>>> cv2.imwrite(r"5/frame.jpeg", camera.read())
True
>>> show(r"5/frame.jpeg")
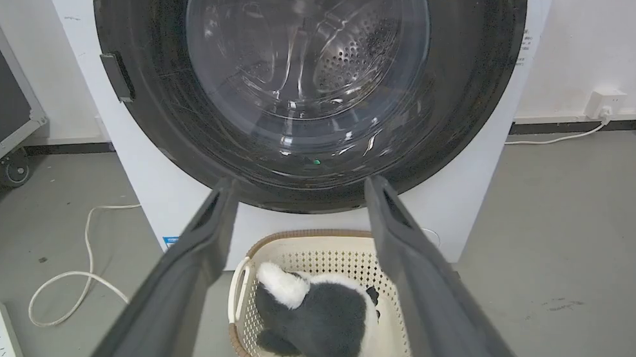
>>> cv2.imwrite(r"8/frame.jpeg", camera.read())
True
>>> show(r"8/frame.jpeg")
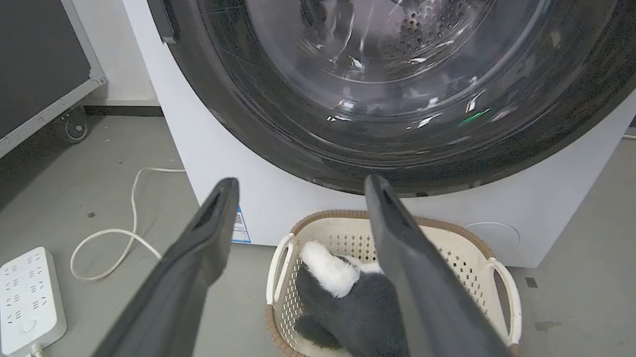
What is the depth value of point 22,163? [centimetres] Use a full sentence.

The estimated depth of point 22,163 from the camera is 98.4 cm.

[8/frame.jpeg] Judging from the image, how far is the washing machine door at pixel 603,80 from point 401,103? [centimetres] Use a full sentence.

Going straight from the washing machine door at pixel 603,80 to point 401,103 covers 20.1 cm.

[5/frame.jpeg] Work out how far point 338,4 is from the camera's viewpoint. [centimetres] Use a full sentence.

The distance between the lens and point 338,4 is 39.1 cm.

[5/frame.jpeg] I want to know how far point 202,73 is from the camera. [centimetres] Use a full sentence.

Point 202,73 has a depth from the camera of 42.4 cm.

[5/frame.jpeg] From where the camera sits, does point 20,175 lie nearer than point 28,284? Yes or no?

no

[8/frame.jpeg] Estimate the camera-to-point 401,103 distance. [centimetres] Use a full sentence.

The estimated depth of point 401,103 from the camera is 40.7 cm.

